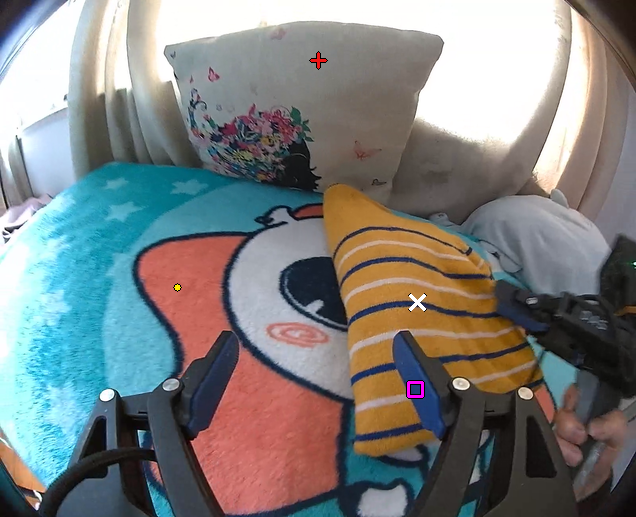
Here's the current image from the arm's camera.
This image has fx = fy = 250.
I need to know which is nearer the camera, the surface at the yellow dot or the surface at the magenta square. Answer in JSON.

{"value": "surface at the magenta square"}

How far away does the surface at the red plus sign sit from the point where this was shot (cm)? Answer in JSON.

{"value_cm": 19.6}

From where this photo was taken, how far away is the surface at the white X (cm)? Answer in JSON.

{"value_cm": 16.4}

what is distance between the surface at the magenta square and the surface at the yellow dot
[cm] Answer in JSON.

{"value_cm": 20.8}

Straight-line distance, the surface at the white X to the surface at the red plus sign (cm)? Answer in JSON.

{"value_cm": 26.3}

